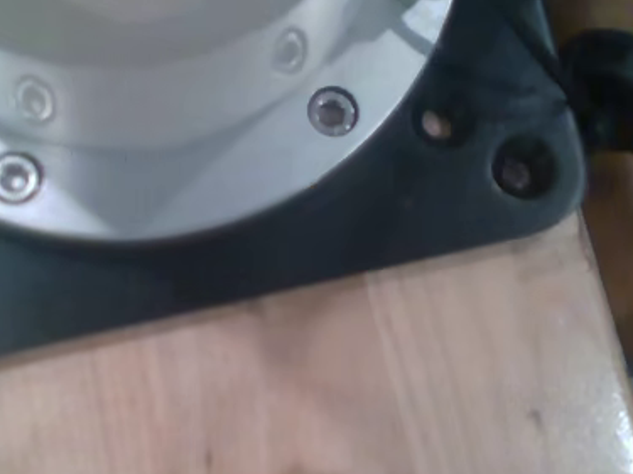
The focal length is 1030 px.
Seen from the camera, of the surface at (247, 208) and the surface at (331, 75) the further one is the surface at (247, 208).
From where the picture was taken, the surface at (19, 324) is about 6.9 in away.
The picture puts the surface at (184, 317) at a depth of 7.2 in.
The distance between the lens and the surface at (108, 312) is 7.0 in.
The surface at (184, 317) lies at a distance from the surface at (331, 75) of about 2.6 in.
